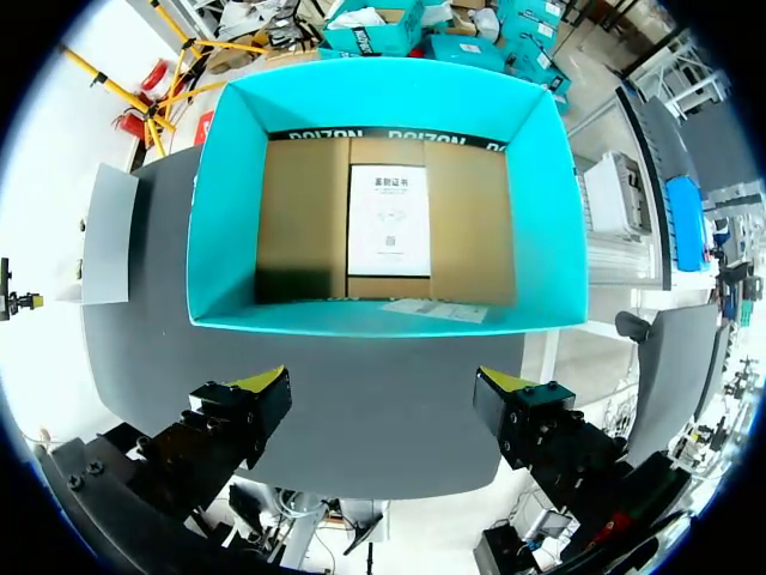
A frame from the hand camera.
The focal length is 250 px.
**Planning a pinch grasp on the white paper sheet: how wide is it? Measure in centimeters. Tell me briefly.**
Best guess: 11.3 cm.

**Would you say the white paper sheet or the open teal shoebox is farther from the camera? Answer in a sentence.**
That would be the white paper sheet.

